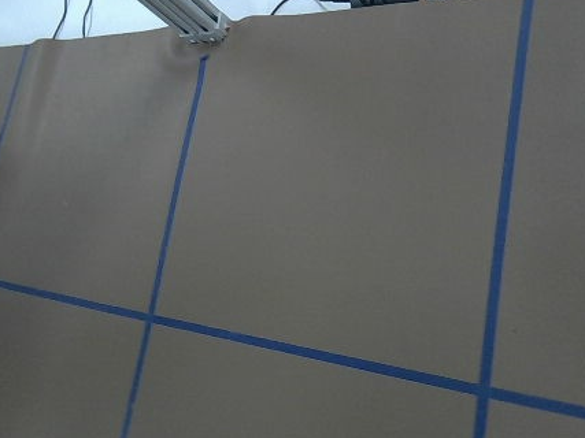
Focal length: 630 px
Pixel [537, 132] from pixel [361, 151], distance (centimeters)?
17.7 cm
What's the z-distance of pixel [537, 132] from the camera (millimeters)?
616 mm
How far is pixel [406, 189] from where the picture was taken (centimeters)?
66.3 cm
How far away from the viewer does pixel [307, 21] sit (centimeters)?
77.2 cm
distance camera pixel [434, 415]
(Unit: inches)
23.5 in
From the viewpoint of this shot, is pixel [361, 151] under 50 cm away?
no
